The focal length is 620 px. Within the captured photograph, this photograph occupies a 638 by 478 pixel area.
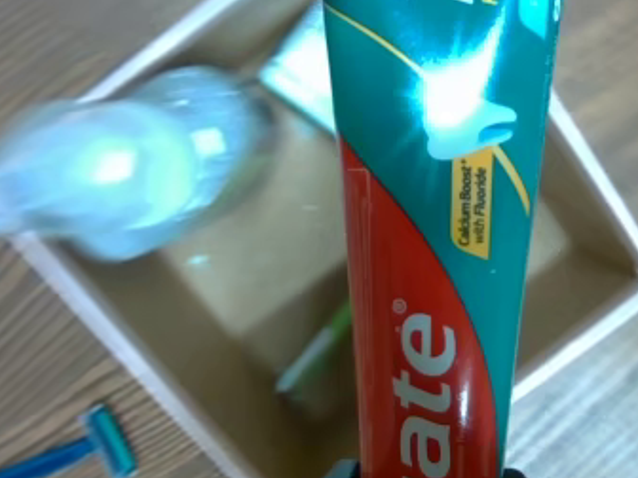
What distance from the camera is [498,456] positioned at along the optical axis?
0.071m

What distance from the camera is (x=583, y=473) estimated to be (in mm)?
348

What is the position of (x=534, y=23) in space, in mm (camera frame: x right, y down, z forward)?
(23, -23, 63)

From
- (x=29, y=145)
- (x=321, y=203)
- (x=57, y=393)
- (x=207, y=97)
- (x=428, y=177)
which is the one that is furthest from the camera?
(x=57, y=393)

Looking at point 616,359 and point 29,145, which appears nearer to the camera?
point 29,145

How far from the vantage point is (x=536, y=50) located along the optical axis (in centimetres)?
6.4

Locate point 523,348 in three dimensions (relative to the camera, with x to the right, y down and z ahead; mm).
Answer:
(91, 48, 262)

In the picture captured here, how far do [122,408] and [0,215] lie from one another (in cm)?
21.1

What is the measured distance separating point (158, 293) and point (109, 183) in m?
0.132

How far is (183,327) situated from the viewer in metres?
0.298

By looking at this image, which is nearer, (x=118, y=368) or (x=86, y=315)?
(x=86, y=315)

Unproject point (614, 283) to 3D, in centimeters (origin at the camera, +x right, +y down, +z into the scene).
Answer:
(12.8, 1.9, 25.1)

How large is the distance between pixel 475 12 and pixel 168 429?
1.108ft

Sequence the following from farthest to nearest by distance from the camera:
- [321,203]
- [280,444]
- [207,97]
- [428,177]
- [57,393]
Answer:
[57,393], [321,203], [280,444], [207,97], [428,177]

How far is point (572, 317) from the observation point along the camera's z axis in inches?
9.90

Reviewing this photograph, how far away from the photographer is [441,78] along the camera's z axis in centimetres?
6.4

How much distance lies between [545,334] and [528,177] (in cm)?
21.0

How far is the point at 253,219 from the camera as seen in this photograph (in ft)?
1.106

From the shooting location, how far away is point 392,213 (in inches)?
2.64

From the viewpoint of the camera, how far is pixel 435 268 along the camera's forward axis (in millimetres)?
66

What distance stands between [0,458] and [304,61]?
0.893 ft

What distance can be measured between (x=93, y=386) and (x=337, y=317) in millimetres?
137

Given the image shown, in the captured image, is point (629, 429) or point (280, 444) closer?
point (280, 444)
